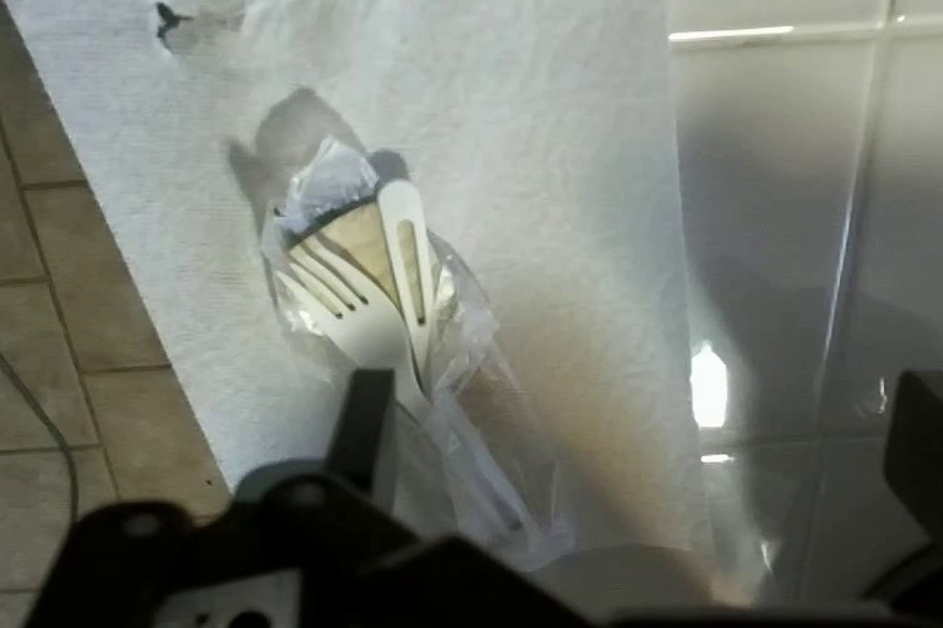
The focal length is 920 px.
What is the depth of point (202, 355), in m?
0.300
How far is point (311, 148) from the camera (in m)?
0.274
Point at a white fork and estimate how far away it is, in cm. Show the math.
Pixel: (345, 302)
Edges: (293, 252), (416, 374)
Span in pixels = sqrt((416 - 293)^2 + (374 - 252)^2) = 173 px
Physical span ≈ 5.9 cm
Distance from the camera = focal length * physical span / span in pixels = 920 * 5.9 / 173 = 31.4 cm
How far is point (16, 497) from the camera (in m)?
1.517
